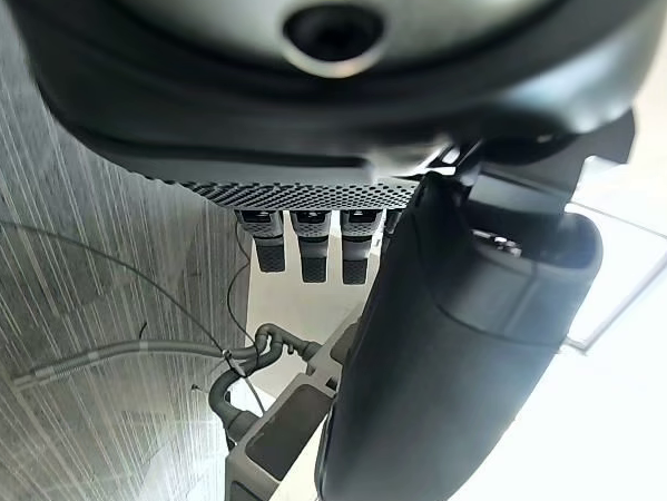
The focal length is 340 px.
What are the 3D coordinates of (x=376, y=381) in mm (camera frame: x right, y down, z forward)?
(9, 27, 69)

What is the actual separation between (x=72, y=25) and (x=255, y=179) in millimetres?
52

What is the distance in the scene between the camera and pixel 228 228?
1085mm

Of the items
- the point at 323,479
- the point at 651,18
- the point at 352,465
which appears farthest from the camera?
the point at 323,479

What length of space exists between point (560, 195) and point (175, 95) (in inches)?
2.48

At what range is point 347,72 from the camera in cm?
5.3

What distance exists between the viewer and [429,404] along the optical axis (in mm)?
66

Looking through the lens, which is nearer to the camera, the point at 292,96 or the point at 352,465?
the point at 292,96

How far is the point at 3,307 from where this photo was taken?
62.3 centimetres

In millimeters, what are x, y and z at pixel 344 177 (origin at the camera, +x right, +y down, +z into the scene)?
(2, -13, 61)

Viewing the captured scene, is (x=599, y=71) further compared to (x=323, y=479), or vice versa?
(x=323, y=479)

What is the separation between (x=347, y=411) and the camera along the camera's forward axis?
3.20 inches

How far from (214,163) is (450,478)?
0.275ft

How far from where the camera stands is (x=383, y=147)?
56mm

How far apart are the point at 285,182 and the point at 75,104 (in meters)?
0.06

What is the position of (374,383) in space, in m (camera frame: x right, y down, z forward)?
(0.009, 0.028, 0.070)

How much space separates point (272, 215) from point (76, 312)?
2.658ft

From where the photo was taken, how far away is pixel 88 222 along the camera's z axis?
703 millimetres

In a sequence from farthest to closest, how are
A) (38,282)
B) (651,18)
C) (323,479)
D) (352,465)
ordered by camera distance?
(38,282)
(323,479)
(352,465)
(651,18)

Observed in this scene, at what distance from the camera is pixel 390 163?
57mm

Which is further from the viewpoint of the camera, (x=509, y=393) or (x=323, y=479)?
(x=323, y=479)

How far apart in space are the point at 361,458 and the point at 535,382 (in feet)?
0.15

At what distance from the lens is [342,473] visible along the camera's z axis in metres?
0.09
